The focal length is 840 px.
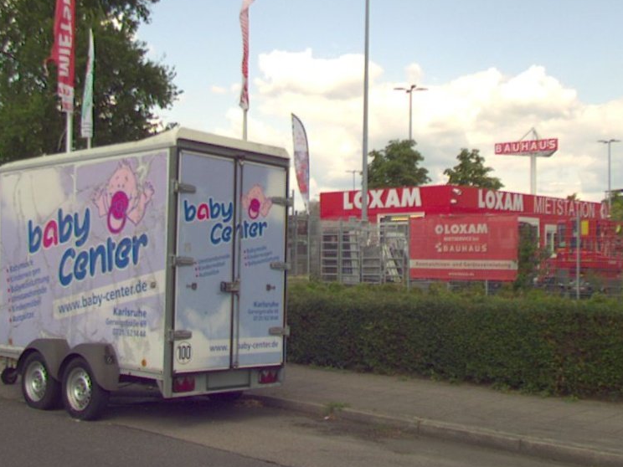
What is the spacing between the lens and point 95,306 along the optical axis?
7879mm

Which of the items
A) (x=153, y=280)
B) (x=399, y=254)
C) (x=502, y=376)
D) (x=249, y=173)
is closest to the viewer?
(x=153, y=280)

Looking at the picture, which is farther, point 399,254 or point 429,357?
point 399,254

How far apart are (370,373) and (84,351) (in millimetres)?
4072

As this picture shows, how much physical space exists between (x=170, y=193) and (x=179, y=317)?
1064 mm

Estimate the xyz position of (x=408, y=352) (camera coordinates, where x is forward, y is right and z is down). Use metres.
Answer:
(10.48, 1.19, 1.44)

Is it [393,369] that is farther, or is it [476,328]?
[393,369]

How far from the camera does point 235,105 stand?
31.6 meters

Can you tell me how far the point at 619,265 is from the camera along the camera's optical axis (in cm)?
2288

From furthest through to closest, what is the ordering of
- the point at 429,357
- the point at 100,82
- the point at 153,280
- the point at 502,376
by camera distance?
the point at 100,82 → the point at 429,357 → the point at 502,376 → the point at 153,280

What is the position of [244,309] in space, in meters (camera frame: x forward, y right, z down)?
(7.92, -0.65, 0.70)

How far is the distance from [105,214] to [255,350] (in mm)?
1929

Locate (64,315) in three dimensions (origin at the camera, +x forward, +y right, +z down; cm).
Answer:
(824, -248, 80)

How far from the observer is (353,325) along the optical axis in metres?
10.7

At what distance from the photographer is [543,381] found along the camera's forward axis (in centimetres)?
906

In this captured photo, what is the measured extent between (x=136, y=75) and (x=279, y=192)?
4213cm

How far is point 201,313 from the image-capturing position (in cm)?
746

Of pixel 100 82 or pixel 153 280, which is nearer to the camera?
pixel 153 280

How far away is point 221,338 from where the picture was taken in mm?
7681

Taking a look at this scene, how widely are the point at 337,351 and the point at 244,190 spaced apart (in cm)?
367

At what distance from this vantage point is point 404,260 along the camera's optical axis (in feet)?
82.7

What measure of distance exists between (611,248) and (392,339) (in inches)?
557

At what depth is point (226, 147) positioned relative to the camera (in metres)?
7.82
